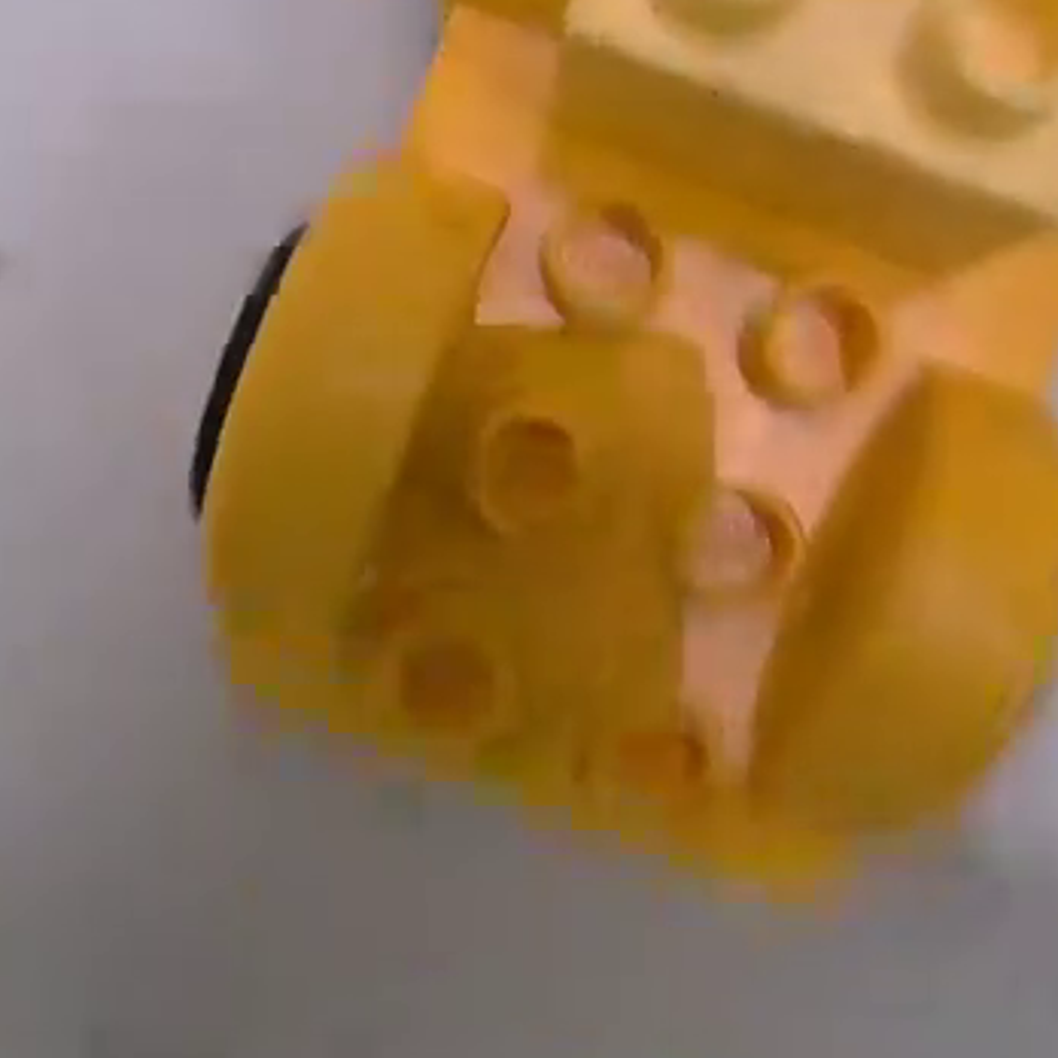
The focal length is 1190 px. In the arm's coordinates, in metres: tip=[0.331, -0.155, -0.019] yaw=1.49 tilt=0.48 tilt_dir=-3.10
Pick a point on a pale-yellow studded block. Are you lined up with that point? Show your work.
Pale-yellow studded block: pixel (861, 1)
Where the gripper would land: (515, 881)
Gap right in the image ≈ 0.023 m
Gap up in the image ≈ 0.062 m
Image right, in the arm's axes = (cos(yaw), sin(yaw)) = (cos(1.49), sin(1.49)) = (0.081, 0.997)
Image up, in the arm's axes = (-sin(yaw), cos(yaw)) = (-0.997, 0.081)
Move = gap right × image right + gap up × image up = 0.023 × (0.081, 0.997) + 0.062 × (-0.997, 0.081) = (-0.060, 0.028) m
New position = tip + move = (0.331, -0.155) + (-0.060, 0.028) = (0.271, -0.127) m
Distance to move = √((-0.060)² + 0.028²) = 0.066 m
Lined up (within 0.02 m)? 0.066 ≥ 0.02, so no
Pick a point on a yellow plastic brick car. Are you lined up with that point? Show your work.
Yellow plastic brick car: pixel (633, 475)
Where the gripper would land: (515, 881)
Gap right in the image ≈ 0.010 m
Gap up in the image ≈ 0.036 m
Image right, in the arm's axes = (cos(yaw), sin(yaw)) = (cos(1.49), sin(1.49)) = (0.081, 0.997)
Image up, in the arm's axes = (-sin(yaw), cos(yaw)) = (-0.997, 0.081)
Move = gap right × image right + gap up × image up = 0.010 × (0.081, 0.997) + 0.036 × (-0.997, 0.081) = (-0.035, 0.013) m
New position = tip + move = (0.331, -0.155) + (-0.035, 0.013) = (0.296, -0.142) m
Distance to move = √((-0.035)² + 0.013²) = 0.037 m
Lined up (within 0.02 m)? 0.037 ≥ 0.02, so no
